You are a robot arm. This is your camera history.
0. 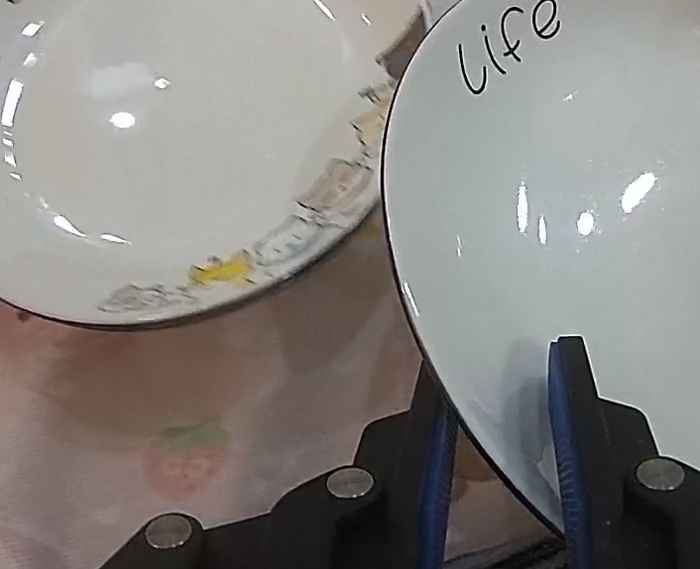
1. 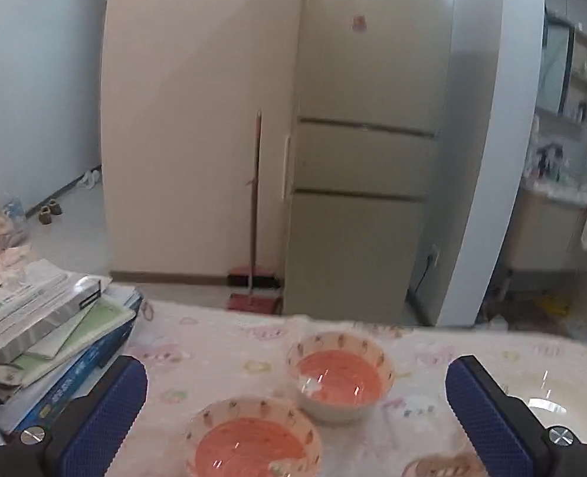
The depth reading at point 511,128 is 1.268 m.
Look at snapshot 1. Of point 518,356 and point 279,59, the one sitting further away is point 279,59.
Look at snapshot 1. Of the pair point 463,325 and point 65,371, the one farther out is point 463,325.
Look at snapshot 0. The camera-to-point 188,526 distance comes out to 0.076 m.
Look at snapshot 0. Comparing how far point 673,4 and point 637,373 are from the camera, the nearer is point 637,373.
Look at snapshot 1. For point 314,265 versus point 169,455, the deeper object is point 314,265.
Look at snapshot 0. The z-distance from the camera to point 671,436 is 0.129 m.
